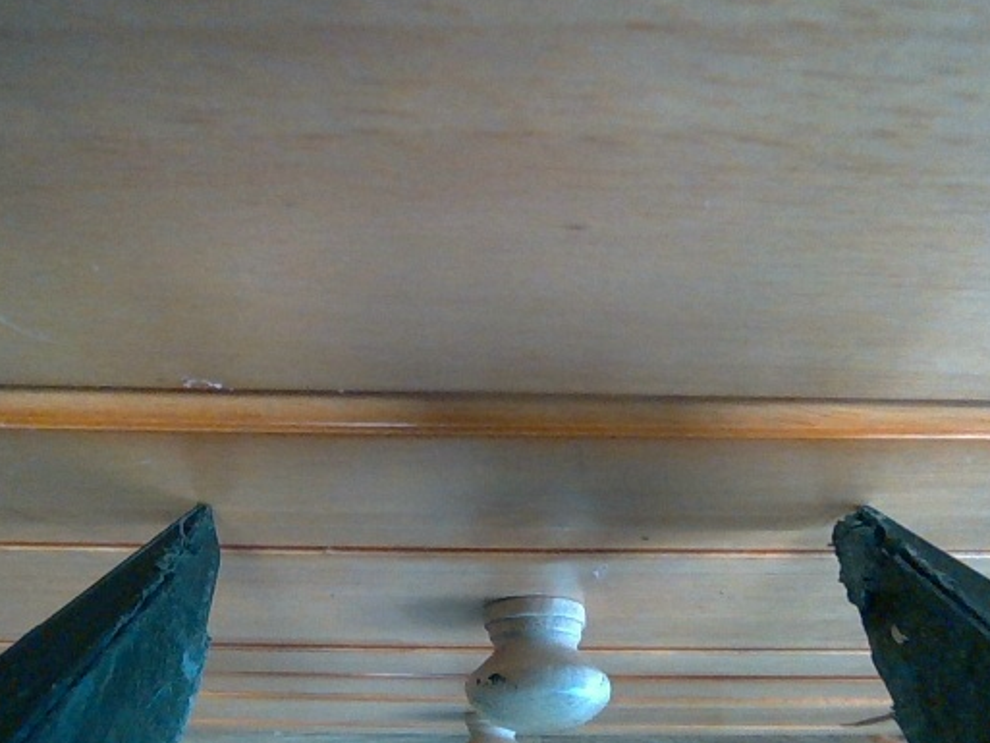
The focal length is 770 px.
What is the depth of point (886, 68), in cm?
5.0
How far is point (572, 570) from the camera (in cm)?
12.3
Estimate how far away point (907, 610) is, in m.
0.085
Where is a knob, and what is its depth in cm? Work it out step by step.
Position in the image: (537, 674)
Endpoints: (537, 597), (537, 732)
Size in pixels = 732 - 597 = 135 px
True size: about 2.4 cm
Depth = focal length * true size / size in pixels = 770 * 2.4 / 135 = 13.7 cm
